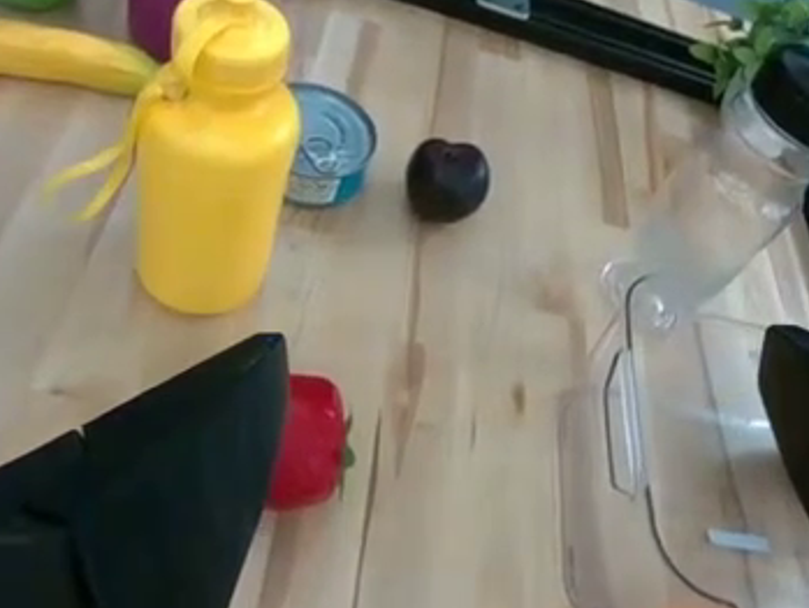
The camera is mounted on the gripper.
After img = np.fliplr(img), which side of the red fruit at x=314, y=460 is the dark round fruit at x=446, y=179 on, right or left? Answer: left
If someone wrongly assumed the red fruit at x=314, y=460 and the dark round fruit at x=446, y=179 were equally far from the camera, would they underestimate or overestimate how big the red fruit at x=314, y=460 is compared with the dark round fruit at x=446, y=179? Answer: overestimate
From the camera's view, does putting your hand on the right side of the dark round fruit at x=446, y=179 and pushing move the dark round fruit at x=446, y=179 toward the red fruit at x=314, y=460? Answer: yes
